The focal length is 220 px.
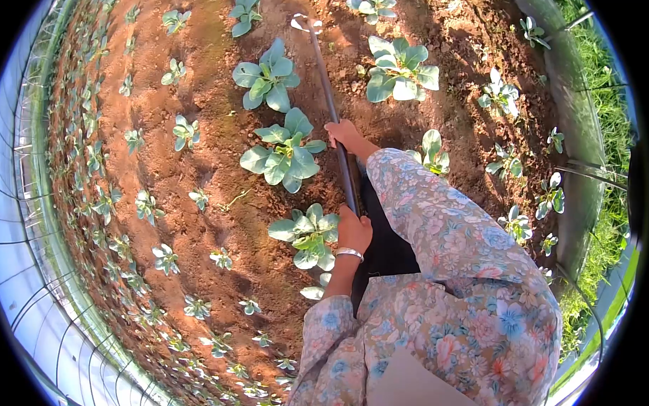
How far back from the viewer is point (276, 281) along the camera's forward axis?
139.5 cm

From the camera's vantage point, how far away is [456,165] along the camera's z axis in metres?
1.095

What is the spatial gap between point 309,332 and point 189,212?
138.8cm

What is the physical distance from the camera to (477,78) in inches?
34.01

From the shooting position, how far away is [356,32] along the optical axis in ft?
2.910

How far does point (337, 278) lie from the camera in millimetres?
401

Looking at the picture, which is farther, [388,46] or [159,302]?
[159,302]

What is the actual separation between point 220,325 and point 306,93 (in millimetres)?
1852

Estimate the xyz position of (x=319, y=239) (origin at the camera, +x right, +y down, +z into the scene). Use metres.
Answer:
(-0.026, 0.187, 1.106)

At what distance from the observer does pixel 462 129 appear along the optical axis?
104.0cm

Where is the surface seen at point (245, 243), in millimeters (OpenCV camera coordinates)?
(-498, 261, 1303)

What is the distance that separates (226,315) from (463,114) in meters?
2.260

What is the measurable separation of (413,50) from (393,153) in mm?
741

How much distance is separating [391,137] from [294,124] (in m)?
0.510

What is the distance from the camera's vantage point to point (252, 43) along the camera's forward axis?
0.965 meters

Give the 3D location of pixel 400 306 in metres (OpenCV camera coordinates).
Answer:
(0.101, 0.136, 0.252)

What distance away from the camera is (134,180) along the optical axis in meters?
1.310

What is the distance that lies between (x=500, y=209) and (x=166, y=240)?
2.382m

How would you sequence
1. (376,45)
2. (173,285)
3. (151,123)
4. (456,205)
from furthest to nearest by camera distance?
(173,285) → (151,123) → (376,45) → (456,205)

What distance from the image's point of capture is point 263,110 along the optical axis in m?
1.087

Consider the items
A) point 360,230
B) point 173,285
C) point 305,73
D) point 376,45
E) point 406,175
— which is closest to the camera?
point 406,175
